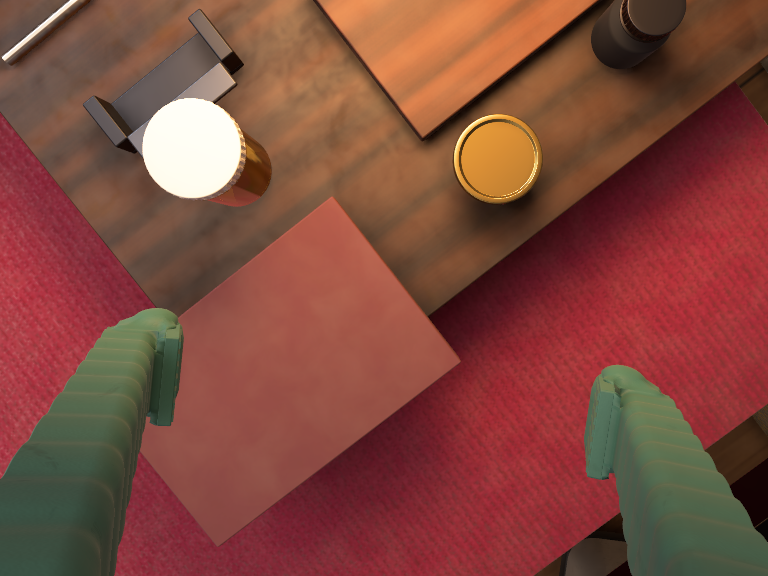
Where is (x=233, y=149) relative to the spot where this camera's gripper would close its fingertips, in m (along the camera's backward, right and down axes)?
(-0.175, -0.115, -0.152)

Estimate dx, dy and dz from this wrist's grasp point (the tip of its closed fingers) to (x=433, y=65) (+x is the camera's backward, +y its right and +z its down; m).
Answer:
(-0.287, 0.046, -0.256)

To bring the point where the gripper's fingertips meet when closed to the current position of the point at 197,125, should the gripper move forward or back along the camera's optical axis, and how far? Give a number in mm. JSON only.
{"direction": "forward", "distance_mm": 175}

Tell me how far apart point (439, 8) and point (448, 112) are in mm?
96

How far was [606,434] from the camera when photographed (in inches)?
10.15

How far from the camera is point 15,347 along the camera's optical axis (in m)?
0.762

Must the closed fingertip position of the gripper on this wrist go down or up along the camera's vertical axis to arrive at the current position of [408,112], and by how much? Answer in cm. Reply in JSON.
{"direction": "up", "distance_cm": 21.2}

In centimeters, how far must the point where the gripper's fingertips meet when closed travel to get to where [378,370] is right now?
29.7

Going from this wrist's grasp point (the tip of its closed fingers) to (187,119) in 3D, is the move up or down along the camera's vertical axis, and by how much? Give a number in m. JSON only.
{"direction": "up", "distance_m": 0.175}

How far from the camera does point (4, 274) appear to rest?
75.7 cm

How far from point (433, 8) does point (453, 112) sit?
98 millimetres

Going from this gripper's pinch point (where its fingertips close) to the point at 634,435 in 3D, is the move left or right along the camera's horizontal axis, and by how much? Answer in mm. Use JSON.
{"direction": "right", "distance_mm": 85}

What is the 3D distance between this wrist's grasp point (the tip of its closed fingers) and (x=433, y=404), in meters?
0.472

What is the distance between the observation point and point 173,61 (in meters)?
0.601

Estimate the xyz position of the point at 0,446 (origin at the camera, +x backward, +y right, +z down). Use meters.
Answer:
(-0.770, -0.474, 0.196)

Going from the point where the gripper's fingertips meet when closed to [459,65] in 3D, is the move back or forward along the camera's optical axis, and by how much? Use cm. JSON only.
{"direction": "forward", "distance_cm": 28.6}

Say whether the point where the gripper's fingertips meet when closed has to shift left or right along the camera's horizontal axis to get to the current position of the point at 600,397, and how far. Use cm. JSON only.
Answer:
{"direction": "right", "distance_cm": 8.9}

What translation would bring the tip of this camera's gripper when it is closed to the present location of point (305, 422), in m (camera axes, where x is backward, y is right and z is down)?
(-0.300, -0.076, 0.083)

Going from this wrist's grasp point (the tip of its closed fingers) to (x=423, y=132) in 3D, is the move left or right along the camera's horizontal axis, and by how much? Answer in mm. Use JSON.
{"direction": "right", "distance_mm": 37}

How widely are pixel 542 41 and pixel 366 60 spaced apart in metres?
0.165
